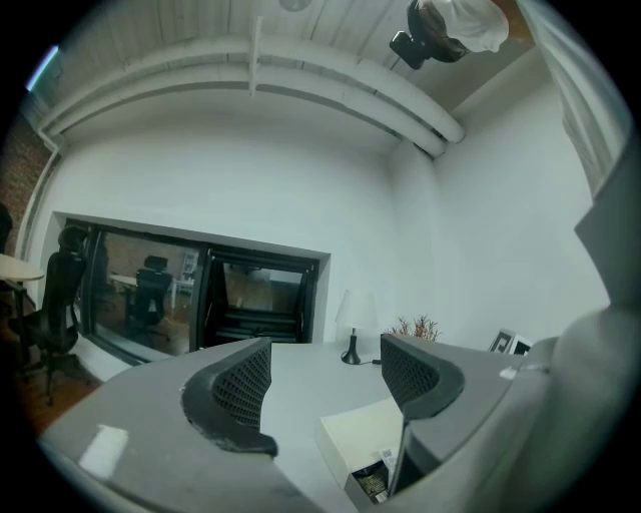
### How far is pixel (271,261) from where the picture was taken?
113.7cm.

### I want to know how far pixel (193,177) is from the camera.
80.1cm.

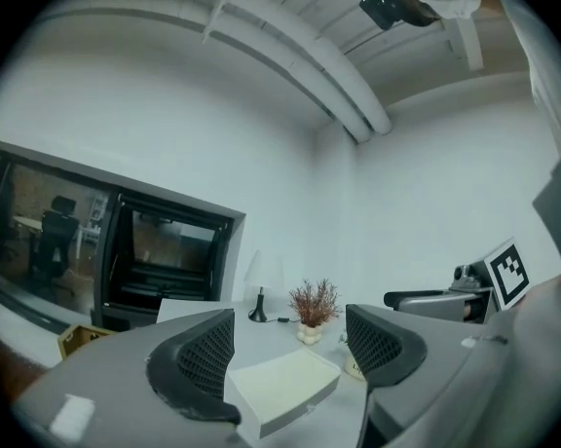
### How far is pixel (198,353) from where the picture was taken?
4.8cm.

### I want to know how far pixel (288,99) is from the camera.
120.2cm.

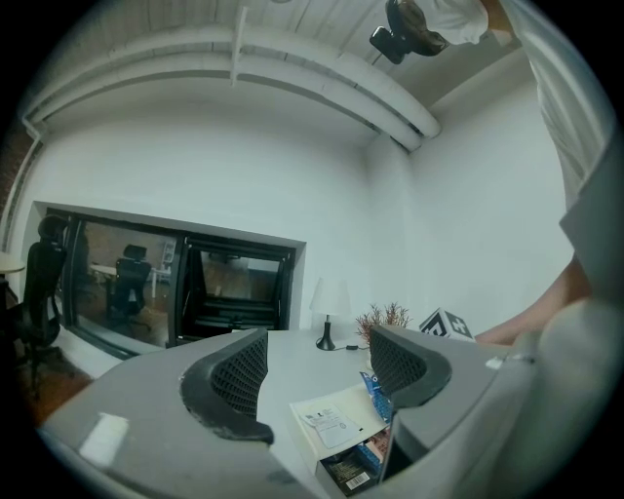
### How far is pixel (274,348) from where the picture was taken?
60.6cm.

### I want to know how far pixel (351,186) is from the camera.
124.7cm.

